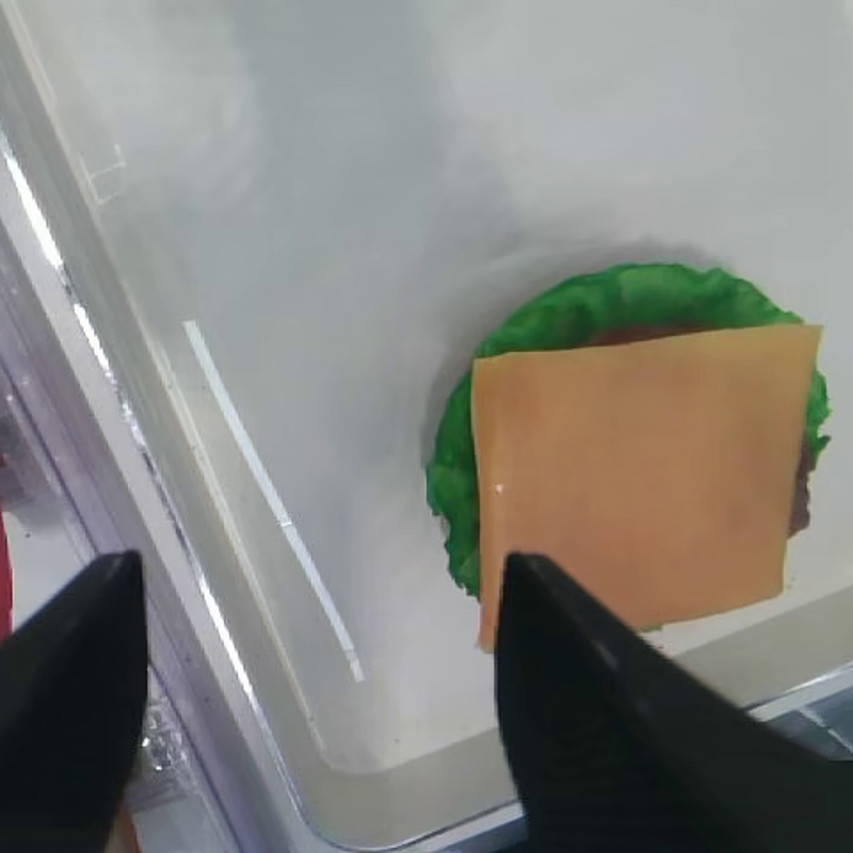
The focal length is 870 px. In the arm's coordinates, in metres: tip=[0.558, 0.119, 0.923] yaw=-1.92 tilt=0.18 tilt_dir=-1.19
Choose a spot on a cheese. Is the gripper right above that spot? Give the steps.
Cheese: at (638, 462)
Spot straight below the gripper: (254, 364)
Gap right in the image: about 0.095 m
Gap up in the image: about -0.018 m
Image right, in the arm's axes = (cos(yaw), sin(yaw)) = (cos(-1.92), sin(-1.92)) = (-0.342, -0.940)
Image up, in the arm's axes = (-sin(yaw), cos(yaw)) = (0.940, -0.342)
Move = gap right * image right + gap up * image up = 0.095 * (-0.342, -0.940) + (-0.018) * (0.940, -0.342) = (-0.049, -0.083) m
Goal = tip + move = (0.558, 0.119) + (-0.049, -0.083) = (0.509, 0.036) m
Length of the move = sqrt((-0.049)^2 + (-0.083)^2) = 0.096 m
Lined up (within 0.02 m)? 0.096 >= 0.02, so no
